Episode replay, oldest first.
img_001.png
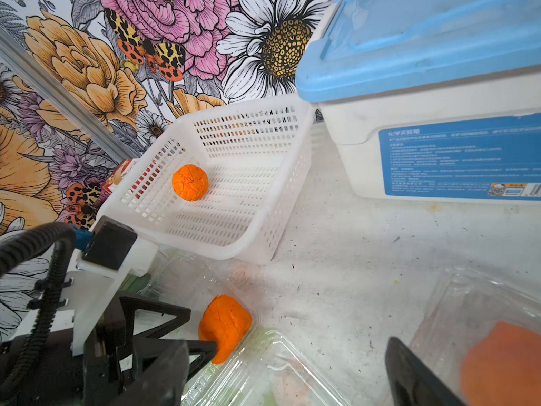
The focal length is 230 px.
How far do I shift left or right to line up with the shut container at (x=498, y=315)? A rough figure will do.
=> Right: 192 millimeters
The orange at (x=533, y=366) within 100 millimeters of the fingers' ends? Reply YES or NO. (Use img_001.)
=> NO
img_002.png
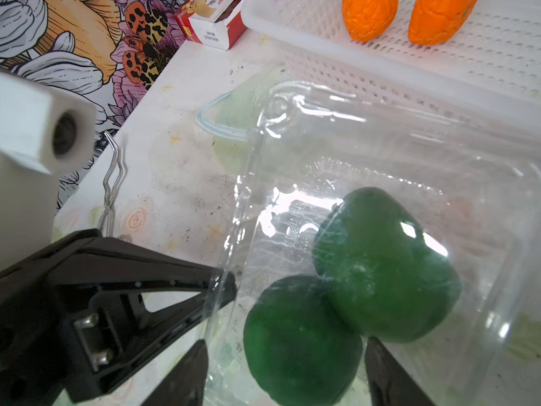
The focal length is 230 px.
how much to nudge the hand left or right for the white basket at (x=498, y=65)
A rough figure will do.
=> Right: 220 millimeters
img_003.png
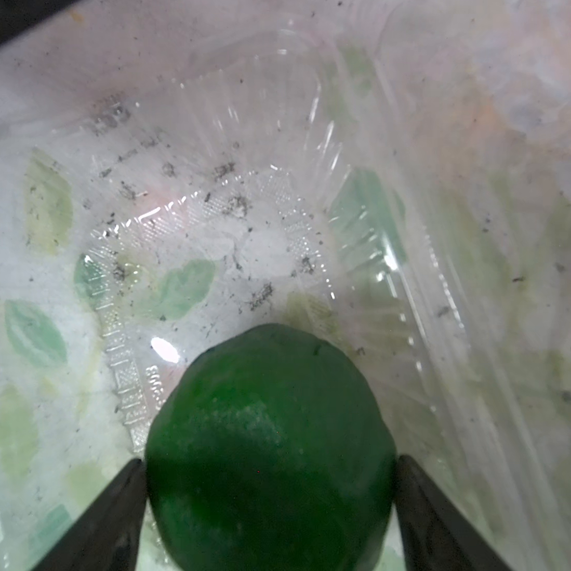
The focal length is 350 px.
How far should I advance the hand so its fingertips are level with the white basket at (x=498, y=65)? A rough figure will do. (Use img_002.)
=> 221 millimeters
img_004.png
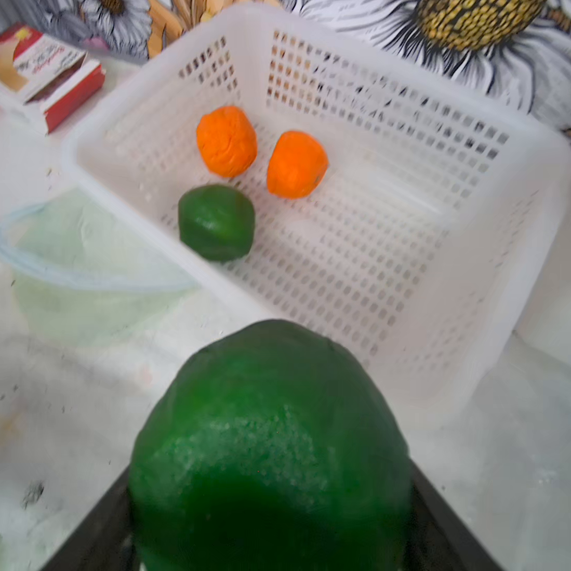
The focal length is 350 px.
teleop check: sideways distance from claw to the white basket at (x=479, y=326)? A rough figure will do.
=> Right: 128 millimeters
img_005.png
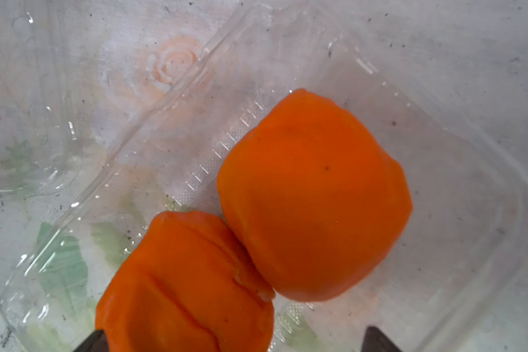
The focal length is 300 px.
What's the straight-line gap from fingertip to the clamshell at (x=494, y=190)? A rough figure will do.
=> 158 millimeters
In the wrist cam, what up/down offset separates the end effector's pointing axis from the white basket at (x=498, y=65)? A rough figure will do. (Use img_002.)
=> Up: 111 millimeters
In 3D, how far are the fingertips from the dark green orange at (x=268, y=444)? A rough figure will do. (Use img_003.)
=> 20 millimeters
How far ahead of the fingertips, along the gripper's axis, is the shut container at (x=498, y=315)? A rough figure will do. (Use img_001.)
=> 89 millimeters
